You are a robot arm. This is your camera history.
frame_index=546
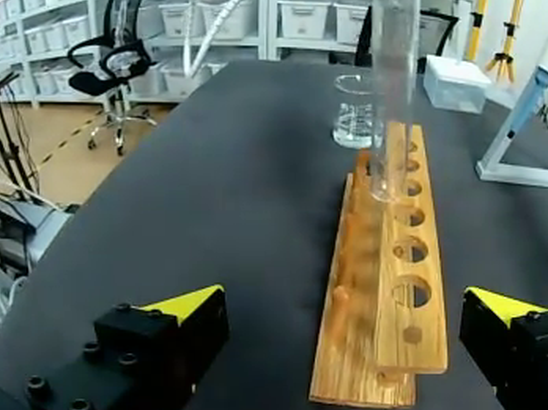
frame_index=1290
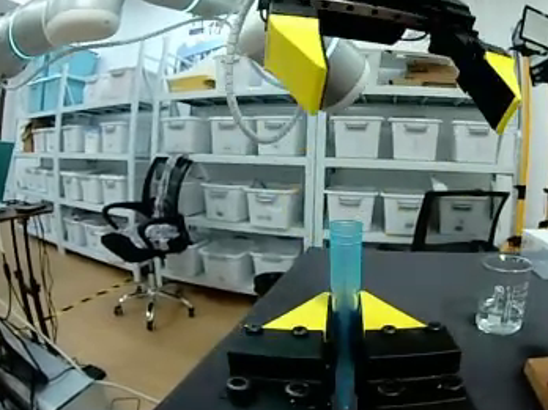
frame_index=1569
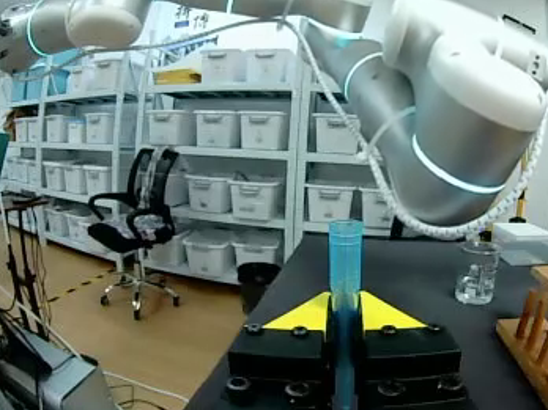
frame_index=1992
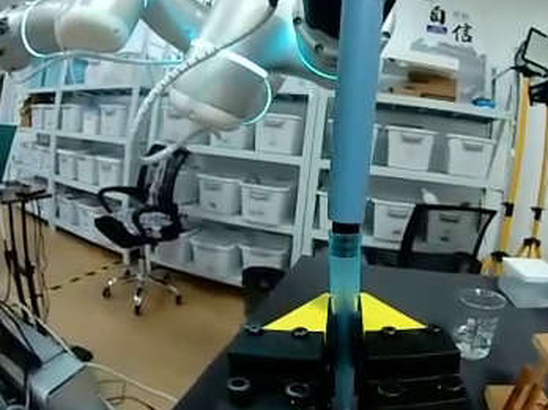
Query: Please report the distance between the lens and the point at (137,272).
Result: 221.8 cm
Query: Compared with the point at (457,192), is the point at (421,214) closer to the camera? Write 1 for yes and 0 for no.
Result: 1
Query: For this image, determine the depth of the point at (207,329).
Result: 173.2 cm
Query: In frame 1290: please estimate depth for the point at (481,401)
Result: 19.5 cm
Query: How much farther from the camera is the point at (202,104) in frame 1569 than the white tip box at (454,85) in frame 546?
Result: 204.7 cm
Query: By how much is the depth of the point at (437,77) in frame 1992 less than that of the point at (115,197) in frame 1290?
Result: 60.8 cm
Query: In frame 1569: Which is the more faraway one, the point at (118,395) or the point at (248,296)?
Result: The point at (248,296)
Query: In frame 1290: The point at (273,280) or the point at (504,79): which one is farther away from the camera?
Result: The point at (273,280)
